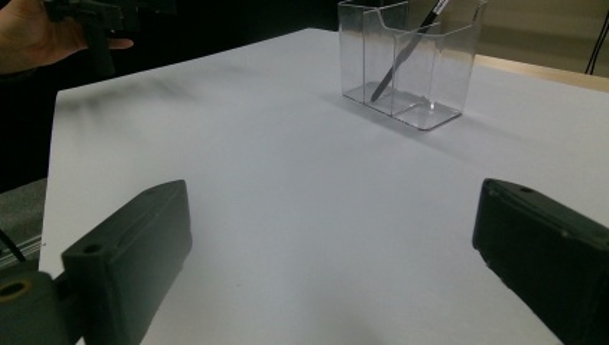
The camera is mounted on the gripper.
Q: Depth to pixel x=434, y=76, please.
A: Around 258 millimetres.
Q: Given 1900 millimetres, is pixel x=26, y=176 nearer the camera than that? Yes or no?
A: yes
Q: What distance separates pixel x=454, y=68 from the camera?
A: 267 millimetres, roughly.
